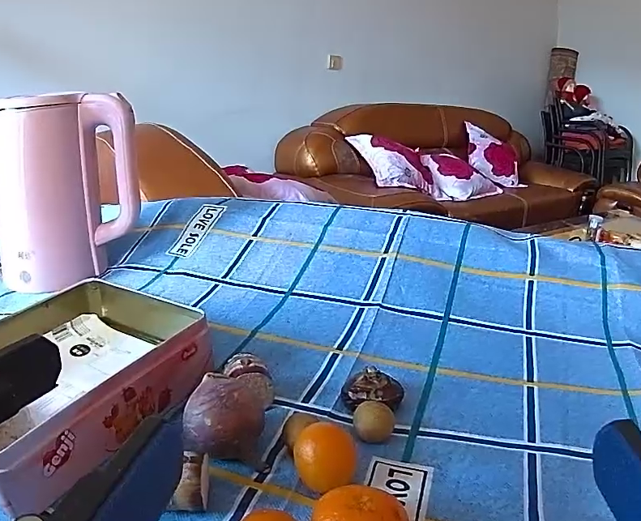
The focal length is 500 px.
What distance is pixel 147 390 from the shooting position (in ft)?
0.989

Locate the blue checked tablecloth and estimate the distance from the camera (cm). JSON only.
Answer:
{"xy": [543, 369], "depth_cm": 36.2}

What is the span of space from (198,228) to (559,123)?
3899 mm

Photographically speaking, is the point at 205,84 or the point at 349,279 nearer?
the point at 349,279

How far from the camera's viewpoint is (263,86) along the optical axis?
8.663 feet

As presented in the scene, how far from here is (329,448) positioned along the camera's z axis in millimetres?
247

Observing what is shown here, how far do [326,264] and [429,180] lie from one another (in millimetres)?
2139

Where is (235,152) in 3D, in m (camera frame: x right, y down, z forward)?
(-0.473, -0.588, 2.664)

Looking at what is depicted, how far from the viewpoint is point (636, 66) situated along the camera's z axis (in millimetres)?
3409

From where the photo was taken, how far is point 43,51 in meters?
1.927

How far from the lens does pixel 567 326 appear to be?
419 millimetres

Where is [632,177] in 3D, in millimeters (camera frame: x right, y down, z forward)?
(2621, -742, 3589)

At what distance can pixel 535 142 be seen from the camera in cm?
406.4

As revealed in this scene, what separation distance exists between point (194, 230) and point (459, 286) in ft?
1.047

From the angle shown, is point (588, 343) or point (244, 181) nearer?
point (588, 343)

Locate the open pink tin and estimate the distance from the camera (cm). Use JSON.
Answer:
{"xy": [113, 410], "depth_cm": 27.5}

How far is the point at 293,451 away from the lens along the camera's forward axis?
10.96 inches

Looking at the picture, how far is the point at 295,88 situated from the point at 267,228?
93.50 inches

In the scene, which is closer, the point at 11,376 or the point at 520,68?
the point at 11,376

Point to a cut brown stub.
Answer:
[192, 480]
